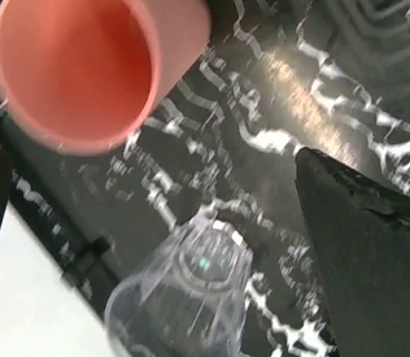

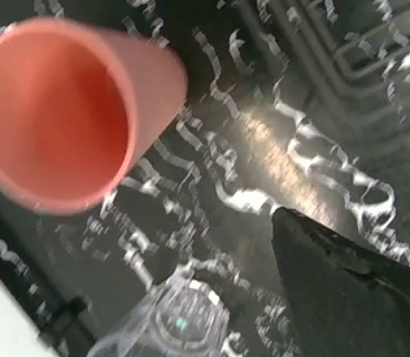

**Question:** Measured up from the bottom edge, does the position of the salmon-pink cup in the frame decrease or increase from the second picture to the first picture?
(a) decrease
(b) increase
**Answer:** b

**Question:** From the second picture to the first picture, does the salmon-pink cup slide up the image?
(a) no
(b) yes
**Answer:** b

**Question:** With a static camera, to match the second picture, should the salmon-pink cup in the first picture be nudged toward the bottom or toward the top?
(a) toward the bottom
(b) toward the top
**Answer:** a

